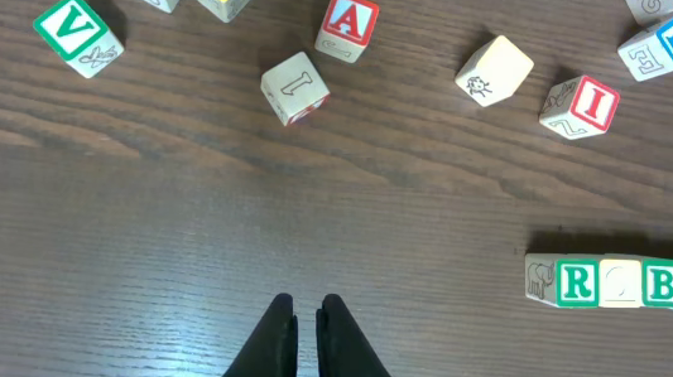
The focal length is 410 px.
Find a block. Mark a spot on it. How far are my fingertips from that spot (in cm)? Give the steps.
Where the fingertips would meet: at (299, 318), depth ≈ 9.5 cm
Block: at (71, 28), depth ≈ 22.5 cm
Forward = object depth - fingertip depth = 22.5 - 9.5 = 13.0 cm
Right of the fingertips ≈ -12.8 cm
Down from the fingertips ≈ -11.4 cm
Straight-line distance = sqrt(forward^2 + right^2 + down^2) = sqrt(13.0^2 + (-12.8)^2 + (-11.4)^2) = 21.5 cm
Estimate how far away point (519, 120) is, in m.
0.290
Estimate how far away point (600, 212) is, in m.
0.293
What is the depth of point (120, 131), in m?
0.254
